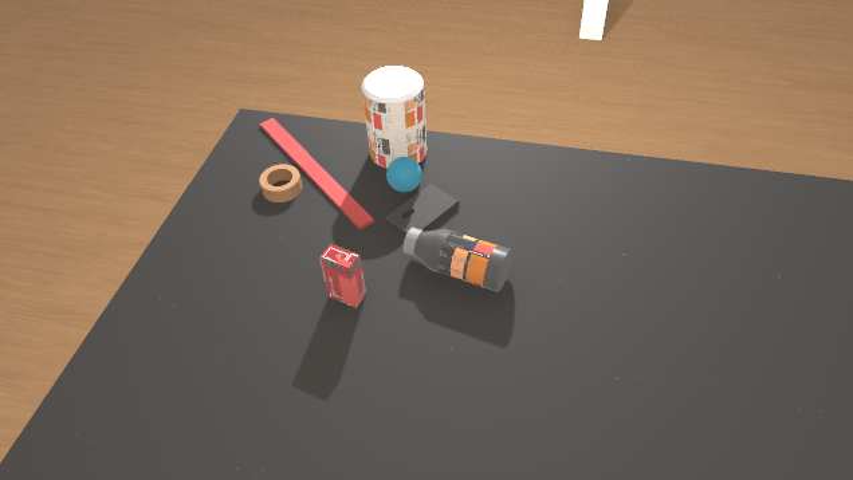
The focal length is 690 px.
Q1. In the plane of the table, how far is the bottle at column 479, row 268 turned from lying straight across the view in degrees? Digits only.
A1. 25

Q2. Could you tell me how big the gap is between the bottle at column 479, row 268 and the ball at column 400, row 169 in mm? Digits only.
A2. 77

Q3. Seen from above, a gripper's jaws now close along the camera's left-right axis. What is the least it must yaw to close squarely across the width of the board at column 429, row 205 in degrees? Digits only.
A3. 46

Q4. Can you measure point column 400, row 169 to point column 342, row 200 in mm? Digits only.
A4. 81

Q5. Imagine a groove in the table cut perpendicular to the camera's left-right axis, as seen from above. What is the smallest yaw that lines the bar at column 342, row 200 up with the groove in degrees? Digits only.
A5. 34

